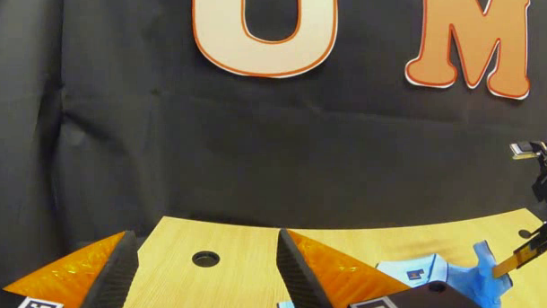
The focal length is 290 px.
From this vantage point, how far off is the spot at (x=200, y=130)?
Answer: Approx. 62.4 cm
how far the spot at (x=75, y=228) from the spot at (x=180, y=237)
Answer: Approx. 25.0 cm
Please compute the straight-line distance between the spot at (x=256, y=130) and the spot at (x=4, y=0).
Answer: Approx. 61.3 cm
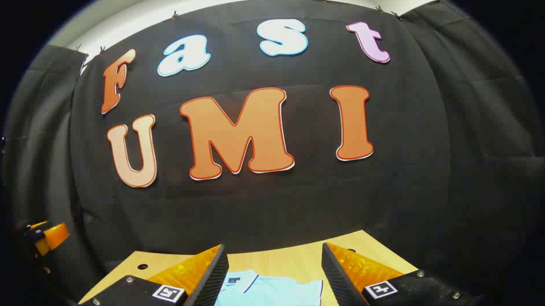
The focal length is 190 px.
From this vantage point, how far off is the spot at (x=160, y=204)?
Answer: Approx. 60.2 cm
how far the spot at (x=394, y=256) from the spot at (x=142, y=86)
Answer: Approx. 119.4 cm
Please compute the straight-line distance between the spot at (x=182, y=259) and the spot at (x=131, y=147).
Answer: Approx. 57.1 cm
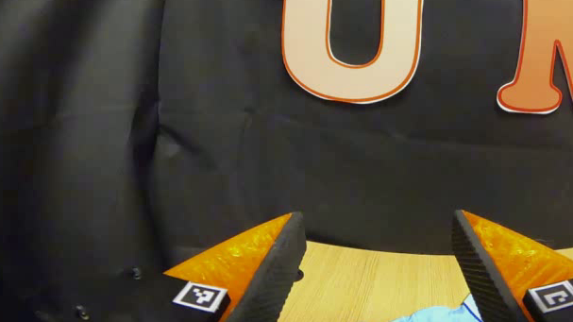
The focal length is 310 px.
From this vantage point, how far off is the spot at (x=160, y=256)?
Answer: Approx. 69.0 cm
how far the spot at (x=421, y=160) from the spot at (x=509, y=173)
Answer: Approx. 17.7 cm
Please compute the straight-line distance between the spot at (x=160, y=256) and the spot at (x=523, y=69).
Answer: Approx. 90.6 cm
